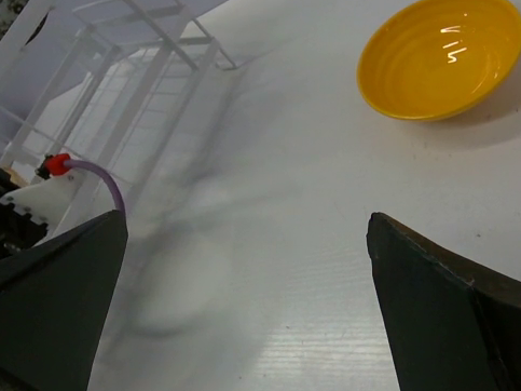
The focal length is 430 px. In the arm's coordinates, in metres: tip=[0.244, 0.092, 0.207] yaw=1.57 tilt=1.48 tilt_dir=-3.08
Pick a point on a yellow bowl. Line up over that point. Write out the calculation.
Yellow bowl: pixel (440, 55)
Spot straight below the gripper: (424, 334)
Error right in the image ≈ 0.066 m
Error up in the image ≈ 0.222 m
Image right, in the arm's axes = (cos(yaw), sin(yaw)) = (cos(1.57), sin(1.57)) = (0.001, 1.000)
Image up, in the arm's axes = (-sin(yaw), cos(yaw)) = (-1.000, 0.001)
Move = error right × image right + error up × image up = 0.066 × (0.001, 1.000) + 0.222 × (-1.000, 0.001) = (-0.222, 0.066) m
Goal = tip + move = (0.244, 0.092) + (-0.222, 0.066) = (0.022, 0.158) m
Length of the move = √((-0.222)² + 0.066²) = 0.232 m
Lined up to begin with (within 0.02 m)? 0.232 ≥ 0.02, so no
